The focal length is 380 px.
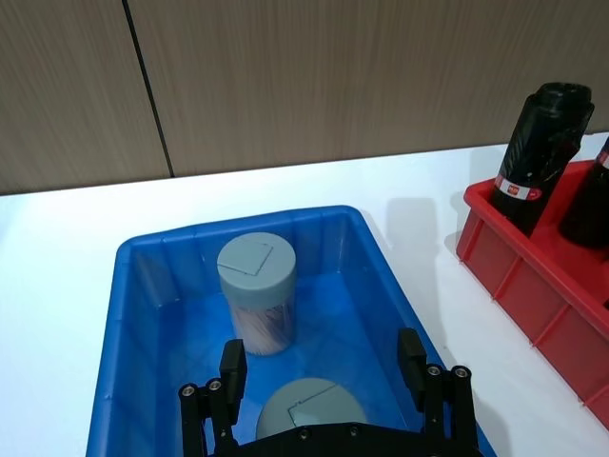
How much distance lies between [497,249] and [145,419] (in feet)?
0.910

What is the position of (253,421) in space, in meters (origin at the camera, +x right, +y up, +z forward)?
(-0.034, -0.128, 0.241)

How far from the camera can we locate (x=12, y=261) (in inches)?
13.34

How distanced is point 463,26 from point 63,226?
468 millimetres

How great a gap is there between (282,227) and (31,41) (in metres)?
0.270

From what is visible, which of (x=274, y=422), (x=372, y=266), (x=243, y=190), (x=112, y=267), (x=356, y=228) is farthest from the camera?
(x=243, y=190)

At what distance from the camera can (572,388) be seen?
260 mm

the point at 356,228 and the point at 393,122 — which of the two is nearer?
the point at 356,228

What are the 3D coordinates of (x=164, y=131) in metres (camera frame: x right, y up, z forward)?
(-0.148, 0.095, 0.389)

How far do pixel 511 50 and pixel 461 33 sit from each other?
0.242ft

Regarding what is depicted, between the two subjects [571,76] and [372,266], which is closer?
[372,266]

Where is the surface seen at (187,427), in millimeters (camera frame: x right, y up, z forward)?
(-45, -78, 143)

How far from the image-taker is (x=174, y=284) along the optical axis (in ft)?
0.936

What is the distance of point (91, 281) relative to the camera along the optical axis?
12.73 inches

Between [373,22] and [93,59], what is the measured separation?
0.877ft

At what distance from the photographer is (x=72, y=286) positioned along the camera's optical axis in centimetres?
31.8

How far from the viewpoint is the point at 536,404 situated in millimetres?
254

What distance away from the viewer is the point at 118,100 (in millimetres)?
360

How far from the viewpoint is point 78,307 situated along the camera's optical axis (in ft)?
0.993

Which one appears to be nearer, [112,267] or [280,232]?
[280,232]

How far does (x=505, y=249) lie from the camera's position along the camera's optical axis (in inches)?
11.47

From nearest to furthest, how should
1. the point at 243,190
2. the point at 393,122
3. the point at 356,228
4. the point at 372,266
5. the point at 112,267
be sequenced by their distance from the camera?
the point at 372,266 < the point at 356,228 < the point at 112,267 < the point at 243,190 < the point at 393,122

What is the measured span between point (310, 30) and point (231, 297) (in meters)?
0.275
